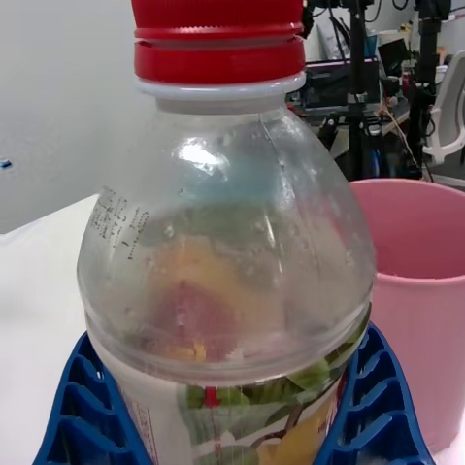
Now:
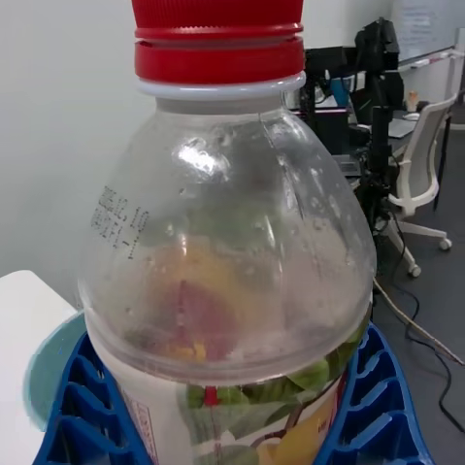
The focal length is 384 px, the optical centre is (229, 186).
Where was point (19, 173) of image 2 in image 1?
[77, 123]
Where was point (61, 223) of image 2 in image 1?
[114, 172]
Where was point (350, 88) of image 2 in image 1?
[378, 43]
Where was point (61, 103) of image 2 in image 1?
[111, 57]
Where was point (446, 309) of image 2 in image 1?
out of view
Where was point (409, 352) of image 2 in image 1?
hidden
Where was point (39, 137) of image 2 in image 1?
[92, 90]
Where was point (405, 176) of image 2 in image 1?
[435, 124]
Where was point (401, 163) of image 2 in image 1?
[431, 111]
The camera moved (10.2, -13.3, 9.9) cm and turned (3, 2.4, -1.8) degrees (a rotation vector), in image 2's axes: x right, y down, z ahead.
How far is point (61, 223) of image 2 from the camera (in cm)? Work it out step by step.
Match in image 1: (114, 172)
Lens distortion: small
Corrected for the turn = (114, 172) rotated by (-3, -2.4, 1.8) degrees = (97, 188)
Disparity in x = 97 − 61 = 36 px
Pixels from centre = 97 − 229 = -132 px
Depth = (focal length × move right − pixels from centre × move ahead) / disparity = (384 × 10.2 − (-132) × 9.9) / 36 = (3916.8 − (-1306.8)) / 36 = 5223.6 / 36 = 145.1 cm
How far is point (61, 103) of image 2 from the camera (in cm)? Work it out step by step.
Match in image 1: (111, 57)
Lens distortion: small
Corrected for the turn = (111, 57) rotated by (-3, -2.4, 1.8) degrees = (99, 74)
Disparity in x = 99 − 61 = 38 px
Pixels from centre = 99 − 229 = -130 px
Depth = (focal length × move right − pixels from centre × move ahead) / disparity = (384 × 10.2 − (-130) × 9.9) / 38 = (3916.8 − (-1287)) / 38 = 5203.8 / 38 = 136.9 cm
